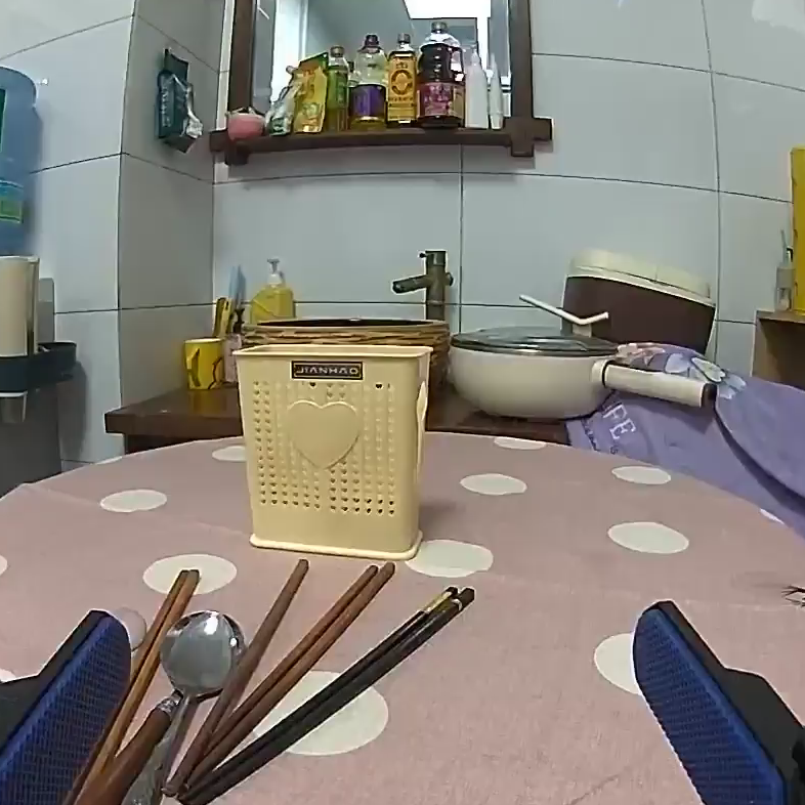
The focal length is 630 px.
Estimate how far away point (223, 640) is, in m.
0.314
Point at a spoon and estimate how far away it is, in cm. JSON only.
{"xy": [205, 645], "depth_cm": 30.8}
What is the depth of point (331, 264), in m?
1.397
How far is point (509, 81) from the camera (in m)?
1.218
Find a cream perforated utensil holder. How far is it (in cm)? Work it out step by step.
Position in the image: (330, 419)
Edges: (246, 445), (420, 453)
Span in pixels = sqrt((420 - 246)^2 + (453 - 445)^2) = 174 px
Real span: about 13.2 cm
Distance = focal length * real span / span in pixels = 630 * 13.2 / 174 = 47.8 cm
